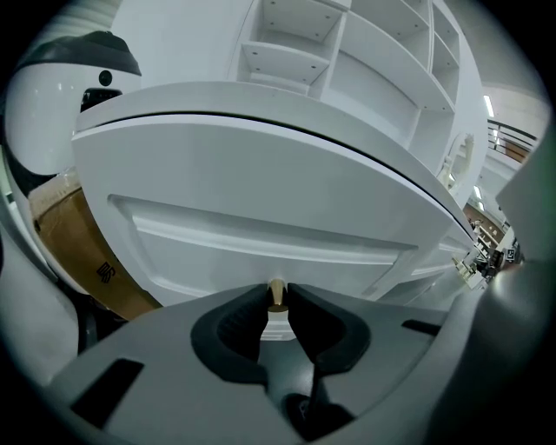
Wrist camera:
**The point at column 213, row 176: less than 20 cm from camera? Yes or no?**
yes

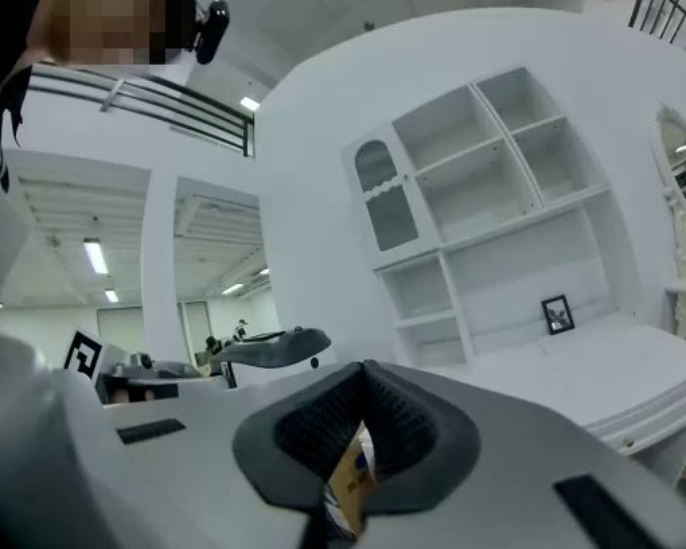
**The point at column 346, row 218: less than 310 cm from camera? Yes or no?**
yes

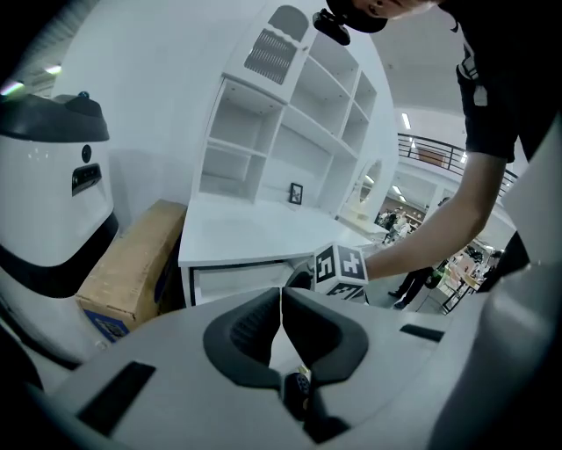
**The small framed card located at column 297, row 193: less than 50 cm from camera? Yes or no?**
no

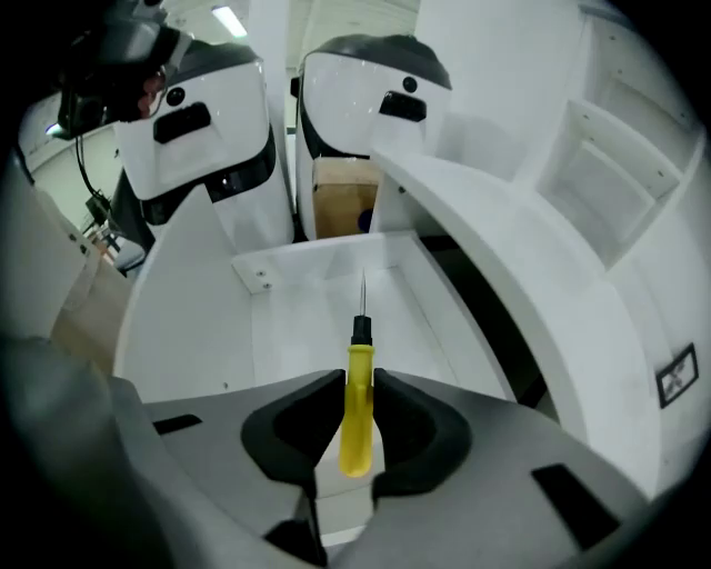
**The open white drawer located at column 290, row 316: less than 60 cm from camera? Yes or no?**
yes

